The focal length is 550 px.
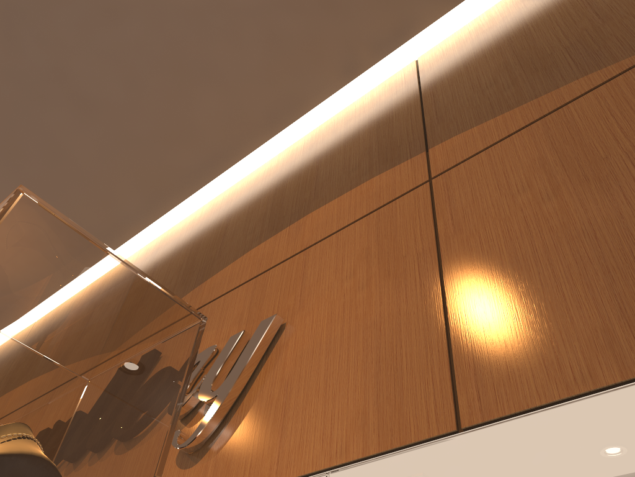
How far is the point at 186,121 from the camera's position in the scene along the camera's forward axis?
2296 millimetres

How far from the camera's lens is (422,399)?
108 centimetres

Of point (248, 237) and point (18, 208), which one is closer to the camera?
point (18, 208)

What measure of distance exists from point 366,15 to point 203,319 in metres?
1.36

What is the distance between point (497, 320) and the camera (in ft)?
3.54

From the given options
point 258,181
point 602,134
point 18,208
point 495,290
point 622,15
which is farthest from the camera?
point 258,181

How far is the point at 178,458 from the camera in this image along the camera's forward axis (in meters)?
1.50

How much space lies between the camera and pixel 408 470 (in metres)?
1.01

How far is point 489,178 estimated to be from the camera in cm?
136

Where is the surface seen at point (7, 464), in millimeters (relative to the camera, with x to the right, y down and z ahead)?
(-381, 278, 677)

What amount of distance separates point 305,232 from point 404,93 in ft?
2.06

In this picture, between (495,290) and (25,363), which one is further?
(495,290)

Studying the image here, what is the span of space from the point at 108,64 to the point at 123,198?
0.68 m

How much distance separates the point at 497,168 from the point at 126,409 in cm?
100

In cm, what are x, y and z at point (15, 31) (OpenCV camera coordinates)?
(-115, -78, 209)

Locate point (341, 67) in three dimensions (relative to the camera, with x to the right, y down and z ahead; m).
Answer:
(0.09, -0.65, 2.08)

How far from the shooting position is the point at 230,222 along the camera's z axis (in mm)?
2301

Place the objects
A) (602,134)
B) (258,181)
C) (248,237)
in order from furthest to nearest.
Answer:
(258,181) > (248,237) > (602,134)

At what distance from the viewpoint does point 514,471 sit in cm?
88

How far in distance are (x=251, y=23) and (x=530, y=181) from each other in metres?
1.22

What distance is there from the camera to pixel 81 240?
0.91 metres

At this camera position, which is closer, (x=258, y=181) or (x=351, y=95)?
(x=351, y=95)

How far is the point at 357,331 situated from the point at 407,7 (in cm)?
120
